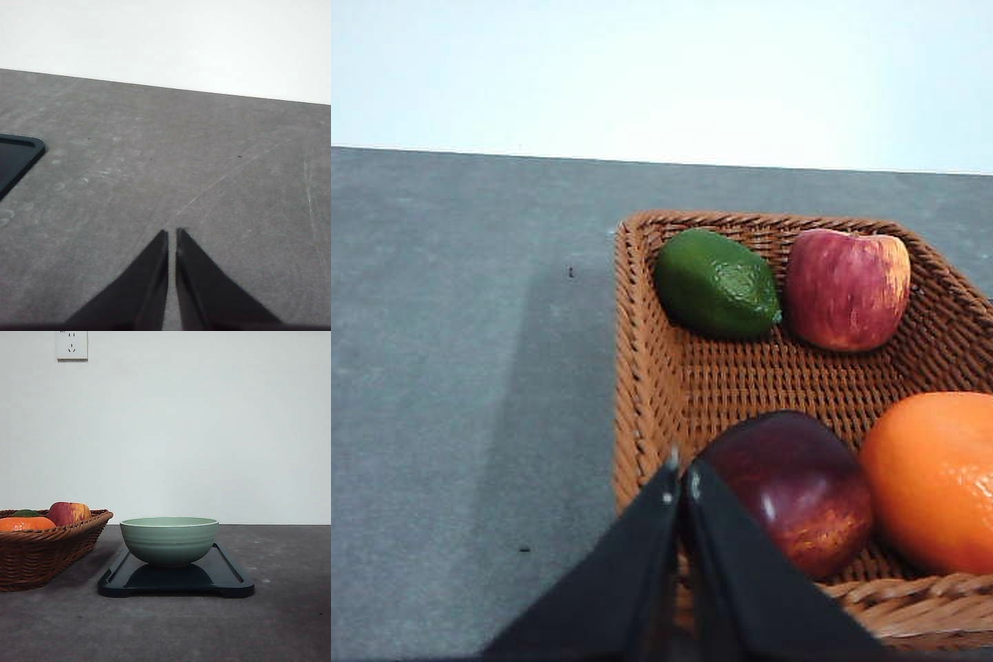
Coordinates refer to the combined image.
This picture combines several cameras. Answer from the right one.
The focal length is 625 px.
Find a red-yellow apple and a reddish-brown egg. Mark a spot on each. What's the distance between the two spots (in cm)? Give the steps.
Red-yellow apple: at (847, 288), depth ≈ 33.8 cm
Reddish-brown egg: at (796, 488), depth ≈ 20.2 cm
Gap across the image ≈ 8.9 cm
Depth gap = 33.8 - 20.2 = 13.6 cm
Total distance = √(gap across the image² + depth gap²) = √(8.9² + 13.6²) = 16.3 cm
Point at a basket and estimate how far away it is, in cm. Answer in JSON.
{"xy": [646, 359], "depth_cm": 26.3}
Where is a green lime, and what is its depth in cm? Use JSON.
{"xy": [716, 283], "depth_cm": 35.3}
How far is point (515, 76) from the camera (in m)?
0.655
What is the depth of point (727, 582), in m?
0.082
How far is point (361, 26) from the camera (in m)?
0.615
